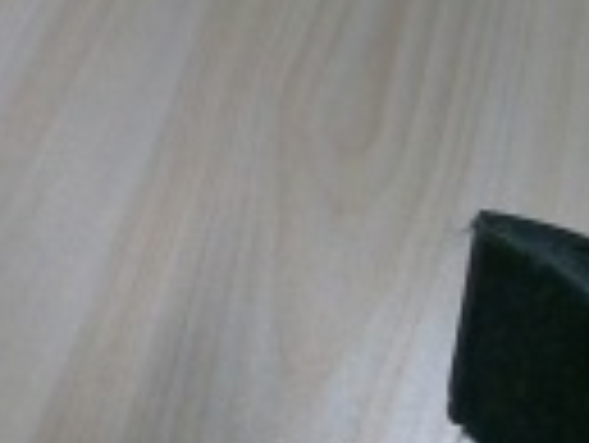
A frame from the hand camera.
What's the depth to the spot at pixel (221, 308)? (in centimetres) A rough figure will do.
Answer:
It's about 17 centimetres away.
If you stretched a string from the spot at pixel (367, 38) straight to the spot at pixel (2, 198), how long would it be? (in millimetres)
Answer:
About 88 millimetres.
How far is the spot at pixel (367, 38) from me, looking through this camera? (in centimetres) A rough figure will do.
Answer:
About 22 centimetres.
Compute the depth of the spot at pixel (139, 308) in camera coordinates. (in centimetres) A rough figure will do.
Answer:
17 centimetres.
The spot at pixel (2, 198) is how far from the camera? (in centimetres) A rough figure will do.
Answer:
About 17 centimetres from the camera.
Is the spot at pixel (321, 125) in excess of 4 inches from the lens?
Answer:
Yes.
